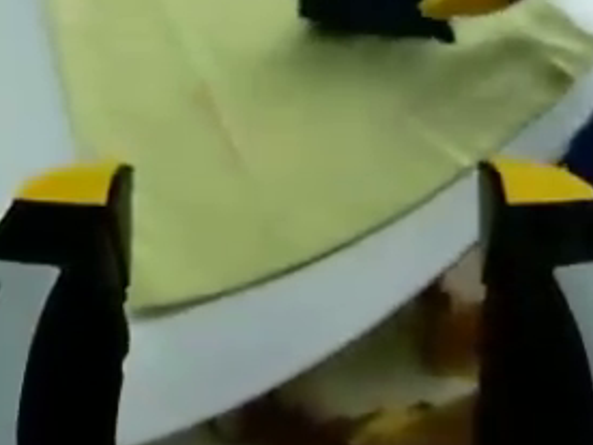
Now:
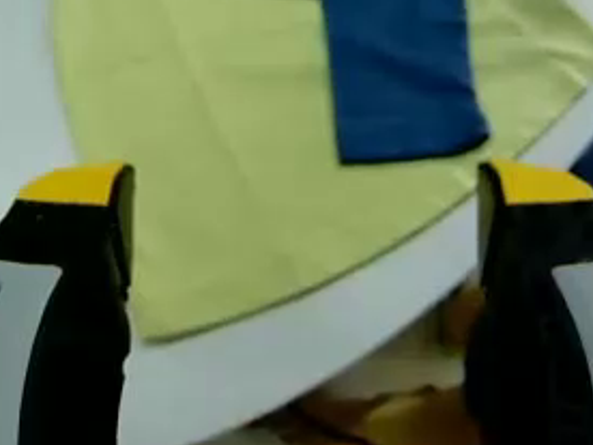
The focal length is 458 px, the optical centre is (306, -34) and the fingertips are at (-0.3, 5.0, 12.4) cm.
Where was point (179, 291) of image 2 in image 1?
[174, 264]
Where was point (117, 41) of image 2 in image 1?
[114, 21]
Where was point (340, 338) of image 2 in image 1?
[334, 316]
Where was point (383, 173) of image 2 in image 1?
[376, 151]
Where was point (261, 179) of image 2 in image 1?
[255, 154]
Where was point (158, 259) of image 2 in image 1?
[153, 232]
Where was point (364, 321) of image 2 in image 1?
[358, 299]
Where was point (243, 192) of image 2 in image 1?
[238, 166]
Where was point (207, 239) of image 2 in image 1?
[202, 212]
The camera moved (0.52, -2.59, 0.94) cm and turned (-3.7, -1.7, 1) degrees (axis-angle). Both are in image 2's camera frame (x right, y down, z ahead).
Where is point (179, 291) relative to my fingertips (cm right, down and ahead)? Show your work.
Match in image 1: (174, 264)
Lens distortion: too large to triangulate
Depth: about 15.5 cm
Right of the camera: about -5.5 cm
Down from the camera: about 14.0 cm
Offset = (right, down, depth) - fingertips = (-5.5, 14.0, 15.5) - (-0.3, 5.0, 12.4) = (-5.2, 9.0, 3.1) cm
If I closed now, would that point be between the fingertips? no
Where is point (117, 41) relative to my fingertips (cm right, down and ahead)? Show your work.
Match in image 1: (114, 21)
Lens distortion: large, but it mostly cancels out here
Without the rotation = (114, 21) rotated by (3.7, 1.7, -1) degrees = (132, -6)
Disparity in y = -6 - 41 = -47 px
Pixels from centre = -6 - (-34) = 28 px
Depth = (focal length * move down - pixels from centre * move ahead) / disparity = (458 * (-2.59) - 28 * 0.94) / (-47) = (-1186.22 - 26.32) / (-47) = -1212.54 / (-47) = 25.8 cm
Right of the camera: about -11.4 cm
Down from the camera: about 4.6 cm
Offset = (right, down, depth) - fingertips = (-11.4, 4.6, 25.8) - (-0.3, 5.0, 12.4) = (-11.1, -0.4, 13.4) cm
If I closed now, would that point be between the fingertips? no
